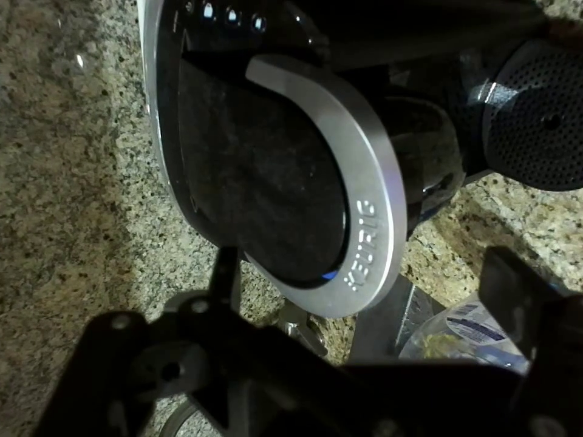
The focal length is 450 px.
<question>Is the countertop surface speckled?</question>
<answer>Yes, the countertop has a speckled, granite-like pattern.</answer>
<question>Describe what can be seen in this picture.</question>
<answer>A black appliance with a silver handle marked KEURIG sits on a speckled stone-look countertop. Black gripper parts reach in from the bottom of the view, with a clear plastic item lying nearby. A dark round piece dotted with small holes is at the right.</answer>
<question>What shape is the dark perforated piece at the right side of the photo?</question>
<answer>It is round, like a disc.</answer>
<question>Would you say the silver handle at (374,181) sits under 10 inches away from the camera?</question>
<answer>Yes.</answer>
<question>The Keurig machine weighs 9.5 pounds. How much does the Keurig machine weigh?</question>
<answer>The Keurig machine weighs 9.5 pounds.</answer>
